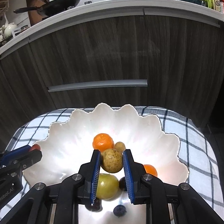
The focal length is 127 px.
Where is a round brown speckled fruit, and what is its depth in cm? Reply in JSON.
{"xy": [111, 160], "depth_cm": 11.6}
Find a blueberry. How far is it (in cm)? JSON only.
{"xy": [119, 210], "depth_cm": 16.4}
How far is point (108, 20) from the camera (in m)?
0.40
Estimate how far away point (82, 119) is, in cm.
28.9
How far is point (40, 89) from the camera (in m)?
0.71
